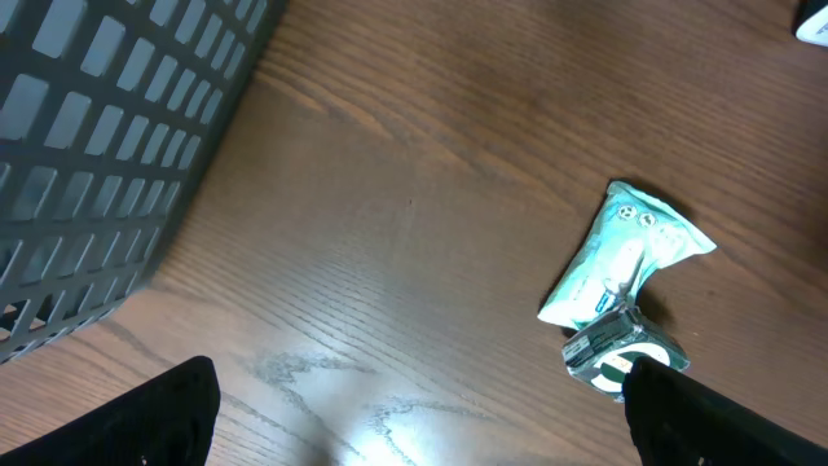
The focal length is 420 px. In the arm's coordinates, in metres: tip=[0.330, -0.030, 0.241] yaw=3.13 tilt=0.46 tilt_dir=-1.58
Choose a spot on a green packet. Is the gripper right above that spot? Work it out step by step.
Green packet: at (622, 337)
Spot straight below the gripper: (415, 277)
Offset right in the picture ≈ 0.144 m
Offset up in the picture ≈ -0.035 m
Picture right, in the arm's axes = (cos(yaw), sin(yaw)) = (cos(3.13), sin(3.13)) = (-1.000, 0.012)
Picture up, in the arm's axes = (-sin(yaw), cos(yaw)) = (-0.012, -1.000)
Move = offset right · picture right + offset up · picture up = 0.144 · (-1.000, 0.012) + (-0.035) · (-0.012, -1.000) = (-0.144, 0.037) m
Goal = tip + move = (0.330, -0.030) + (-0.144, 0.037) = (0.186, 0.007) m
Length of the move = √((-0.144)² + 0.037²) = 0.149 m
Lined up (within 0.02 m)? 0.149 ≥ 0.02, so no
